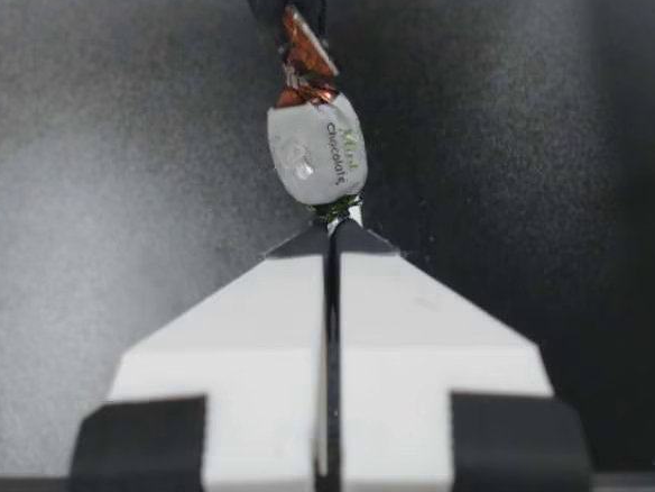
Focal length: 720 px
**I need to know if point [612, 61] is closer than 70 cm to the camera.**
yes

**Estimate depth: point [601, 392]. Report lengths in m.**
0.322 m

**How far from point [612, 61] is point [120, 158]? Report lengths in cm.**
25.1 cm

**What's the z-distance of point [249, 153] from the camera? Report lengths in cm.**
36.1 cm

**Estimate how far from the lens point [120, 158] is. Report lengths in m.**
0.368 m

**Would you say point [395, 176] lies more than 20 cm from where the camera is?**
yes

